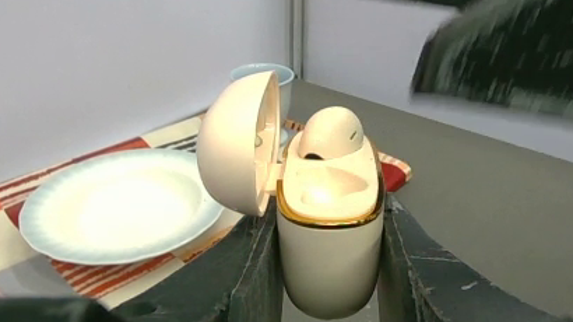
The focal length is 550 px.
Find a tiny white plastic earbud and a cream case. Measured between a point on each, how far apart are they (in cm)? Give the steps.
Tiny white plastic earbud: pixel (334, 132), depth ~ 12.9 cm
Cream case: pixel (327, 184), depth ~ 11.7 cm
Offset across the image ~ 1.1 cm
Depth offset = 12.9 - 11.7 = 1.2 cm
Straight-line distance = sqrt(offset across the image**2 + depth offset**2) = sqrt(1.1**2 + 1.2**2) = 1.6 cm
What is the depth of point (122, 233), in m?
0.552
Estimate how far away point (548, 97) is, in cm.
9.6
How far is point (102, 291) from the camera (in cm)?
49.8
